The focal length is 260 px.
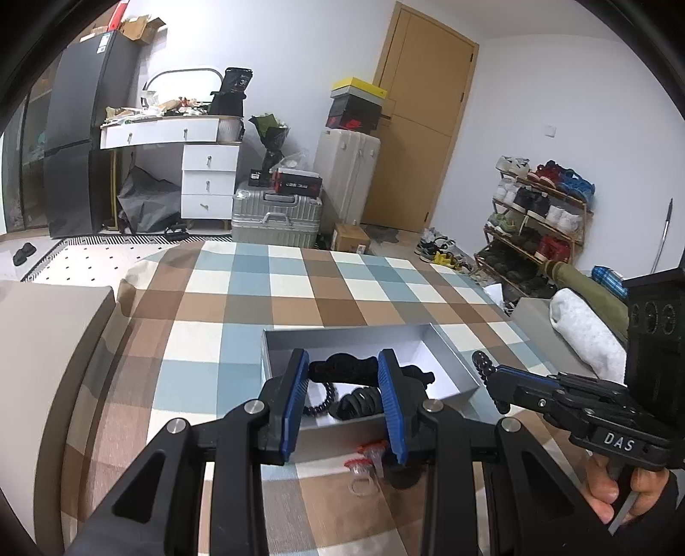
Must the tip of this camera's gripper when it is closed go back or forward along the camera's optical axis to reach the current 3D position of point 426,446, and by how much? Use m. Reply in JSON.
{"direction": "back", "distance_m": 0.066}

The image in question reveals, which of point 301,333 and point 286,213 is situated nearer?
point 301,333

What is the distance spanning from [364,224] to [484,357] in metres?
2.19

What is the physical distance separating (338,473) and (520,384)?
15.4cm

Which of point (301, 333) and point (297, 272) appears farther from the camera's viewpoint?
point (297, 272)

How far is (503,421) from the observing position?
0.212ft

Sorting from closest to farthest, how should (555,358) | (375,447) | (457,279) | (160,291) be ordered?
(375,447), (160,291), (555,358), (457,279)

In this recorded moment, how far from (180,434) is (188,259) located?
1.322ft

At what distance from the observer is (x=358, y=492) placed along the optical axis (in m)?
0.17

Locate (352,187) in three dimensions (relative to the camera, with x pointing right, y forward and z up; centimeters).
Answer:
(5.7, 152.7, 64.4)

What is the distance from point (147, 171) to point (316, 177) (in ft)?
4.52

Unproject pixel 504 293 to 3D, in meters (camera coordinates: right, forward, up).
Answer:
(1.024, 1.446, -0.010)

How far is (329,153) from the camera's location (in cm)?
147.4

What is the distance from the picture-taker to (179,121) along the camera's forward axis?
1.01m

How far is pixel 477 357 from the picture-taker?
0.16 meters

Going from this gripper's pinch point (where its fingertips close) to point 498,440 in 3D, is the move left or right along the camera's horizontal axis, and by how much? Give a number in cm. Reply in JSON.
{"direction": "right", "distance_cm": 4.7}

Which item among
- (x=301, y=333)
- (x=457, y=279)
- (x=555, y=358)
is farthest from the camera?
(x=457, y=279)

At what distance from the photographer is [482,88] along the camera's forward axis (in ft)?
5.03

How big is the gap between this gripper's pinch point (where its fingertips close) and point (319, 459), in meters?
0.12

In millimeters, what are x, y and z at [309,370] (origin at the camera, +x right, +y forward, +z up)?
(-16, 121, -37)

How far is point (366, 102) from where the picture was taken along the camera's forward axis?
1336mm

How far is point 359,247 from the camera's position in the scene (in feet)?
4.82

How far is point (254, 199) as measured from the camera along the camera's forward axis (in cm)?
123.0

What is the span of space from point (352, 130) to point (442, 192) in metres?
1.17

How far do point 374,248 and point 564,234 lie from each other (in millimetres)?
1250

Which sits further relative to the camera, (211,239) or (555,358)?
(211,239)

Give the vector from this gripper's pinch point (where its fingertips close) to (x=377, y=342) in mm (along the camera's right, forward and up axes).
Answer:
(36, 139, -18)
